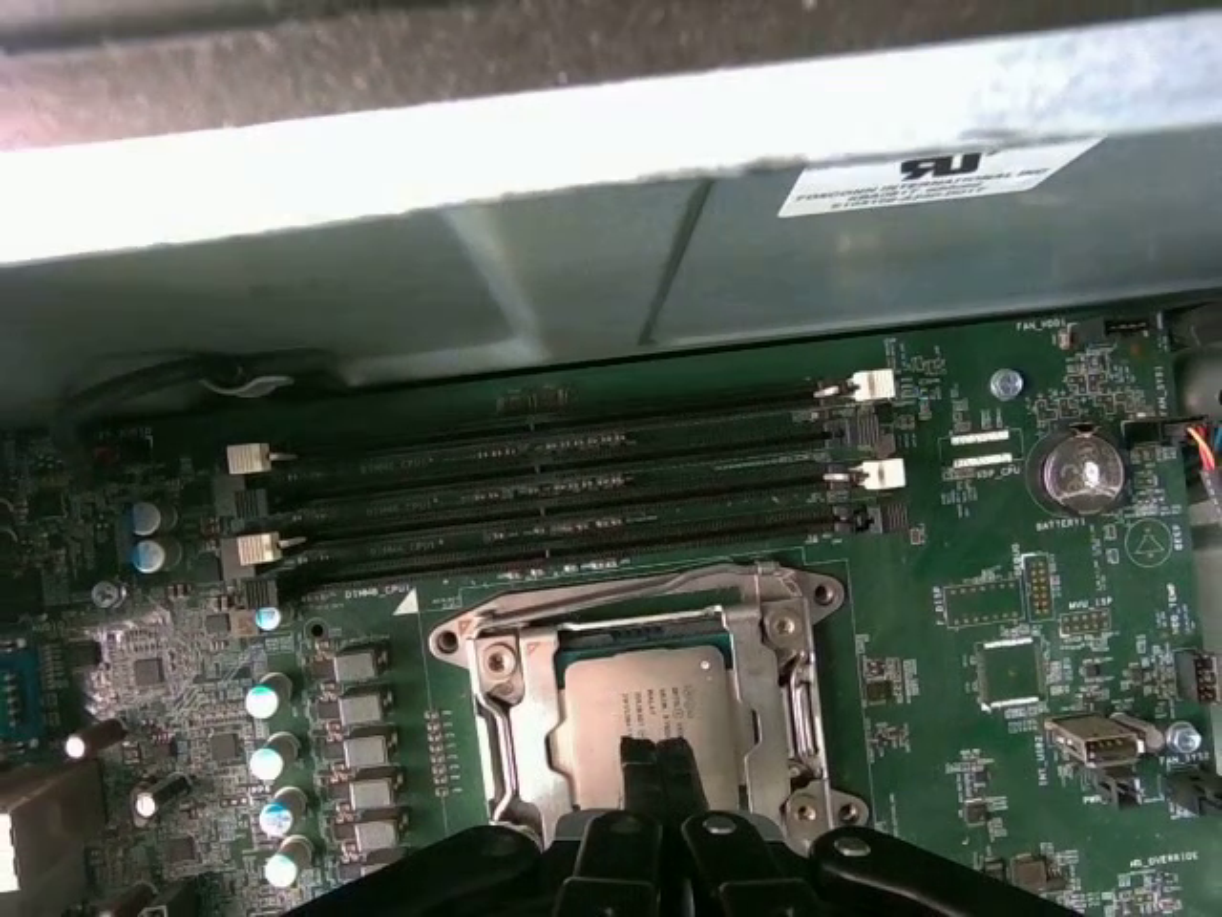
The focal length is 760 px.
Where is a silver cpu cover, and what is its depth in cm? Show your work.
Location: (722, 677)
Edges: (486, 738), (819, 701)
Size in pixels = √((819 − 486)² + (738 − 701)²) = 335 px
Actual size ≈ 8.1 cm
Distance from the camera = focal length × actual size ÷ size in pixels = 760 × 8.1 ÷ 335 = 18.4 cm
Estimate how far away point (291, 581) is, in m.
0.178
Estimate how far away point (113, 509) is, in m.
0.185
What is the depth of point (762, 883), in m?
0.091
